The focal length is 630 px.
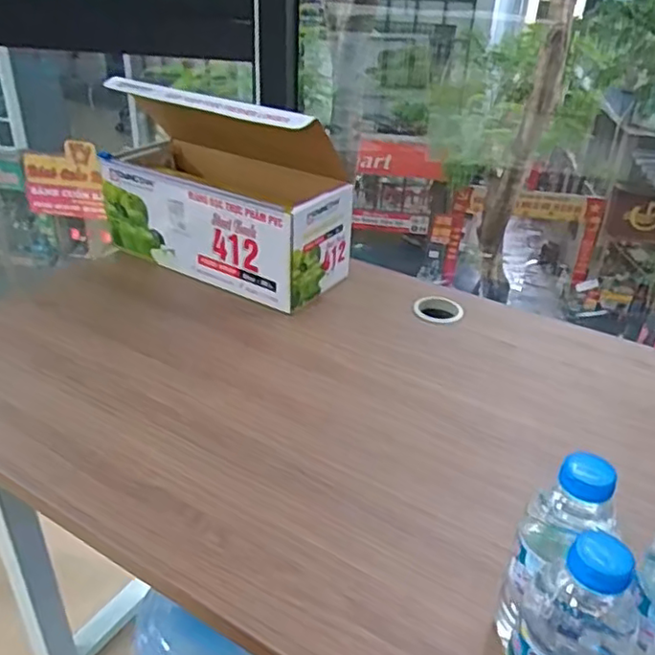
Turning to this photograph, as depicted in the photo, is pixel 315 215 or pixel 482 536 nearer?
pixel 482 536

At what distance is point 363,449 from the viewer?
2.116 ft

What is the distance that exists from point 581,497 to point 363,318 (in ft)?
1.67

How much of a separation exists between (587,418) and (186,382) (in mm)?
435

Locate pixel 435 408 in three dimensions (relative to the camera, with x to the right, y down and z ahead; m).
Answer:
(0.120, 0.090, 0.709)

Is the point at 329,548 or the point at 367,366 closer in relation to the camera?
the point at 329,548

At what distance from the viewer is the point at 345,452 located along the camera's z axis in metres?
0.64

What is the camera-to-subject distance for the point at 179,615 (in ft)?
2.95

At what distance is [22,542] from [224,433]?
0.58 m

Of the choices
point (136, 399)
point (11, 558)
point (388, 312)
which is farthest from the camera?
point (11, 558)

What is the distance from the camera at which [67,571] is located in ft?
4.85

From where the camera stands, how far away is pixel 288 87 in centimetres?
106.4

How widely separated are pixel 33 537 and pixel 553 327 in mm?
857

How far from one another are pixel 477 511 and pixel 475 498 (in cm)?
1.7

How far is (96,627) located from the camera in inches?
45.44

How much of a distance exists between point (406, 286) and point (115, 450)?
1.597 ft

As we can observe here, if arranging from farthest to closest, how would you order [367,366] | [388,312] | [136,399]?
[388,312]
[367,366]
[136,399]

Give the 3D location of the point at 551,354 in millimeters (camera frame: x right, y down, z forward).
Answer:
(274, 33, 777)

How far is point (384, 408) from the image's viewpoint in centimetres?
70.9

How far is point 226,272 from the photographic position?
87.7cm

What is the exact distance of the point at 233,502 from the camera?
1.838ft

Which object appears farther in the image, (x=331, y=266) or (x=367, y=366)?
(x=331, y=266)

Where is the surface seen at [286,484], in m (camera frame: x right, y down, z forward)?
(-0.038, 0.146, 0.591)
